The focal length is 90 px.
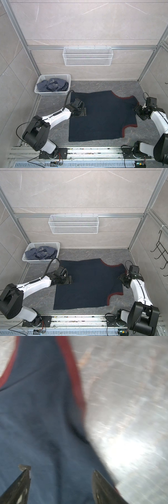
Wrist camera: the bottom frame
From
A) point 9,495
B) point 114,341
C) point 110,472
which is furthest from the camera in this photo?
point 110,472

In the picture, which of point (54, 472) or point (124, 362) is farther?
point (54, 472)

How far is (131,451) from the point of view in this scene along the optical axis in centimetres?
17.0

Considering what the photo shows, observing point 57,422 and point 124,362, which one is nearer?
point 124,362

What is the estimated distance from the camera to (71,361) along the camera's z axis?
162 millimetres

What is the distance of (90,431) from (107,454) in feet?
0.148

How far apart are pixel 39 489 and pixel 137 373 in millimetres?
279

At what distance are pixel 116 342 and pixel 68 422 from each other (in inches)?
5.36

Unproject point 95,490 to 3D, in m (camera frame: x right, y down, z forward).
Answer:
(0.010, 0.065, 0.098)

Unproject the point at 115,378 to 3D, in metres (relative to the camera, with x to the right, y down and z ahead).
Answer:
(0.045, -0.059, 0.160)

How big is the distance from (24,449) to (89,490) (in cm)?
15.8

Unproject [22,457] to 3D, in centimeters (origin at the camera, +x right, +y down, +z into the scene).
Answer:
(-14.5, 8.5, 19.5)

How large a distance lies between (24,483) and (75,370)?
163mm

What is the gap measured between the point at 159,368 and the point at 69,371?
0.125 metres

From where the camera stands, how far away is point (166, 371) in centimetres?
15.4

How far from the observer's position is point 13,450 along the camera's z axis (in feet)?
0.643

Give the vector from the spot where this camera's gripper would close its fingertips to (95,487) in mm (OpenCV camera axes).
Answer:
(34, 12, 6)

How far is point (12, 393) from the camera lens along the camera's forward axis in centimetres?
18.0

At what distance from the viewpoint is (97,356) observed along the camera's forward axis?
0.519 feet

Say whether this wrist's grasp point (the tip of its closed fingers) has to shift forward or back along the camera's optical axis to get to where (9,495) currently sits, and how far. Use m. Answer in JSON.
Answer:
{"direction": "back", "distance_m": 0.043}

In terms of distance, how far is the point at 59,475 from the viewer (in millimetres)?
188

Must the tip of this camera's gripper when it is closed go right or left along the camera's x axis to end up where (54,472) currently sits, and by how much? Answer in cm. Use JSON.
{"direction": "left", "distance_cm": 3.9}

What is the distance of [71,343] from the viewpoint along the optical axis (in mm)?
159

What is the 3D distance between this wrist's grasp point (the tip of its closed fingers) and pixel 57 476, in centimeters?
11.9

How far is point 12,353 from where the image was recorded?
171 mm

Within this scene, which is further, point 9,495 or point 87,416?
point 87,416

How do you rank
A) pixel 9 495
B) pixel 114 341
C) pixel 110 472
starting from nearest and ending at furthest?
pixel 9 495, pixel 114 341, pixel 110 472
